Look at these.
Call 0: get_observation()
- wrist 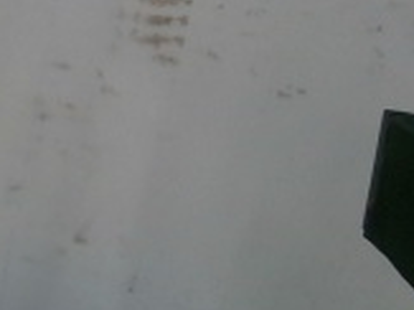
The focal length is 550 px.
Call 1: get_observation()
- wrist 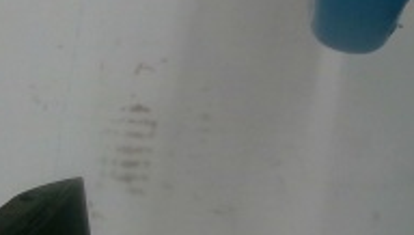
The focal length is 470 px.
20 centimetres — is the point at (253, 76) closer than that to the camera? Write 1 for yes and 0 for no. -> 0
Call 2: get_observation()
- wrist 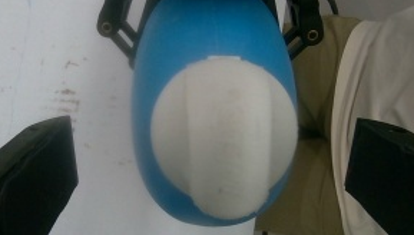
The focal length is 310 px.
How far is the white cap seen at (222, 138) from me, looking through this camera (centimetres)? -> 5.9 centimetres
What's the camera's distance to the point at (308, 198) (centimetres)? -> 48.5 centimetres
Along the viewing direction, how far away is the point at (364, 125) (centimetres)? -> 10.8 centimetres
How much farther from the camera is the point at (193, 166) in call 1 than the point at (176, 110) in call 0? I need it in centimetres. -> 5.5 centimetres
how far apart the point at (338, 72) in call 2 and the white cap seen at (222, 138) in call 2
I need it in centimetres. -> 48.1 centimetres
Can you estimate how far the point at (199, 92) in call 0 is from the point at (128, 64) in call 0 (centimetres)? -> 4.4 centimetres
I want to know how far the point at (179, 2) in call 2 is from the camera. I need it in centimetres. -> 9.0 centimetres
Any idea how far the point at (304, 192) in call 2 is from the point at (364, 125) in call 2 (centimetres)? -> 40.4 centimetres
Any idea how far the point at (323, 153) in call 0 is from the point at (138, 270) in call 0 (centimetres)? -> 12.6 centimetres
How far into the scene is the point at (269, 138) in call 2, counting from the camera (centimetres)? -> 6.2 centimetres
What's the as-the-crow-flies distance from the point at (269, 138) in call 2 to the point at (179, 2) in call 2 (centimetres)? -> 5.1 centimetres
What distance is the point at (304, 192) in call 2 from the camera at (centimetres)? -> 48.5 centimetres
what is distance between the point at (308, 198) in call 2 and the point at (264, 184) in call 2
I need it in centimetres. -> 45.7 centimetres
